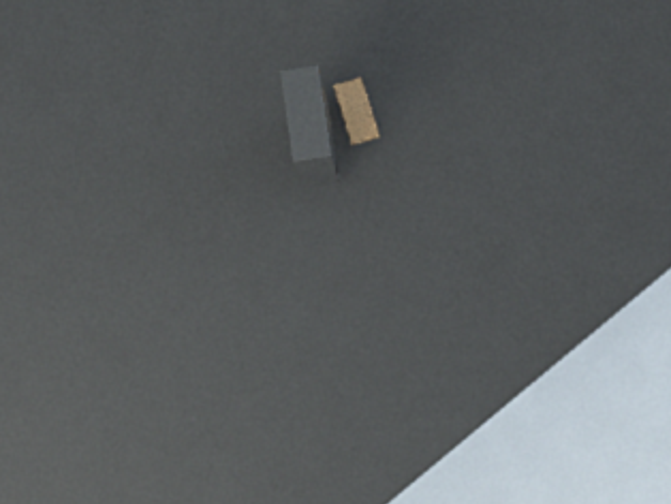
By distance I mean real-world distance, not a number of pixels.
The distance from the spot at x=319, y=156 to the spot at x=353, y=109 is 160 millimetres.
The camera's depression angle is 85 deg.
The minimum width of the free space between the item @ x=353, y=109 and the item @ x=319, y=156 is 10 millimetres.
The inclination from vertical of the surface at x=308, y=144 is 90 deg.
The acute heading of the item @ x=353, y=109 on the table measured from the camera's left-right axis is 73 deg.
